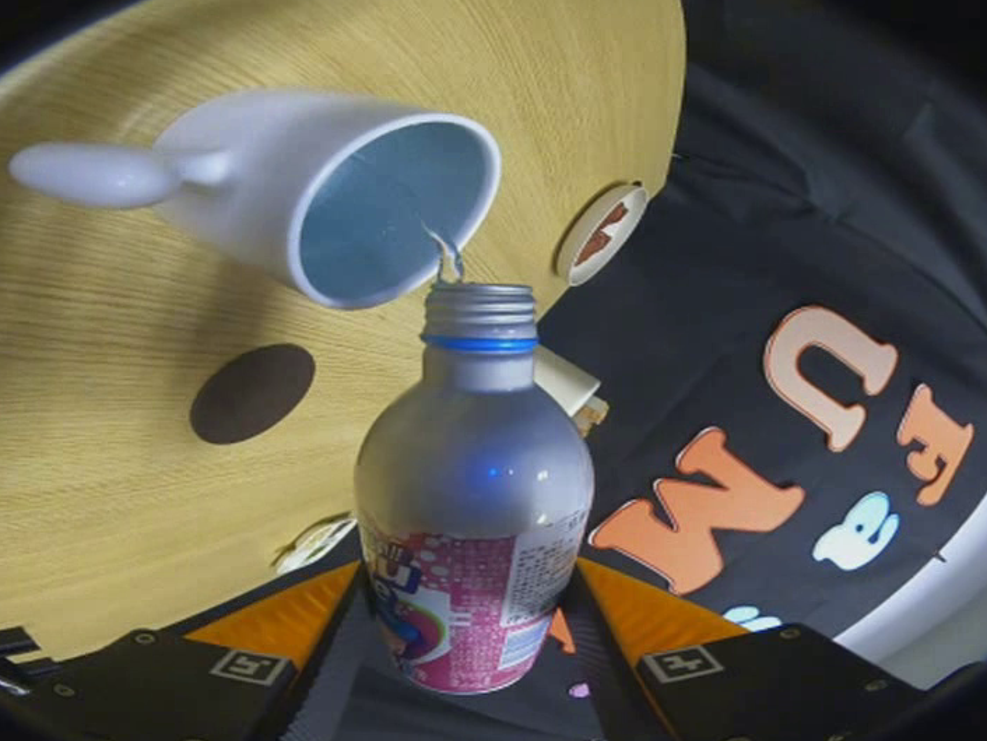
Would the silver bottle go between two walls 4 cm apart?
No.
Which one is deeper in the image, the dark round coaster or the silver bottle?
dark round coaster
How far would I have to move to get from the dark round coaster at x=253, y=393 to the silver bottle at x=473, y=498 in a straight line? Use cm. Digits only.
23.5
